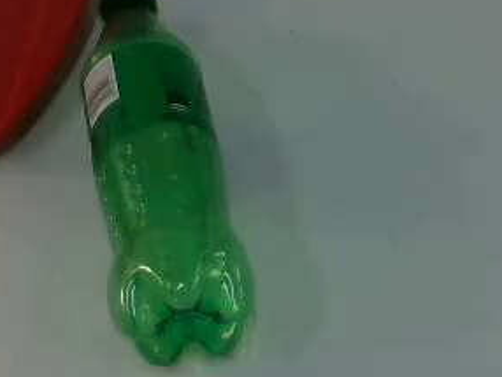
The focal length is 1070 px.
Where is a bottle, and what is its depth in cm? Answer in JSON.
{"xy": [179, 284], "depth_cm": 44.8}
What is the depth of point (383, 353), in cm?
47.9
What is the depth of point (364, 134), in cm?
56.9
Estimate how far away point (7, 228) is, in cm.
53.0
